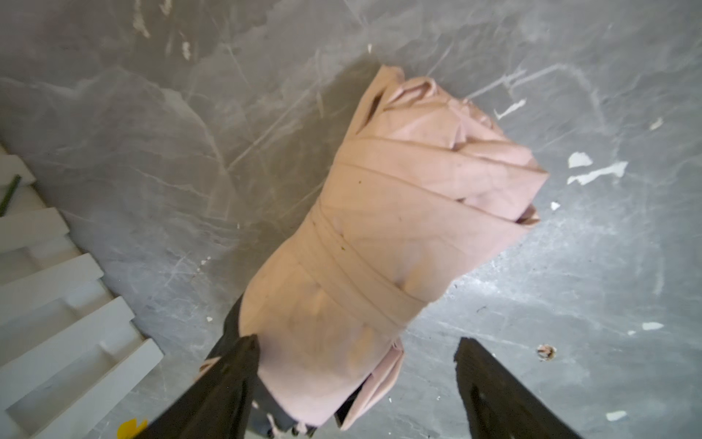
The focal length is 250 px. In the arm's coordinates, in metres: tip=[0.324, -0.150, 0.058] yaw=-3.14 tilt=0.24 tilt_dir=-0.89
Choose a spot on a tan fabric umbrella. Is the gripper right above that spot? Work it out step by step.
Tan fabric umbrella: pixel (422, 205)
Spot straight below the gripper: (352, 351)
Gap right in the picture ≈ 0.023 m
Gap up in the picture ≈ 0.055 m
Picture right, in the arm's axes = (cos(yaw), sin(yaw)) = (cos(-3.14), sin(-3.14)) = (-1.000, -0.002)
Picture up, in the arm's axes = (-sin(yaw), cos(yaw)) = (0.002, -1.000)
Move = gap right × picture right + gap up × picture up = 0.023 × (-1.000, -0.002) + 0.055 × (0.002, -1.000) = (-0.023, -0.055) m
New position = tip + move = (0.324, -0.150) + (-0.023, -0.055) = (0.301, -0.205) m
Distance to move = √((-0.023)² + (-0.055)²) = 0.060 m
Lined up (within 0.02 m)? 0.060 ≥ 0.02, so no
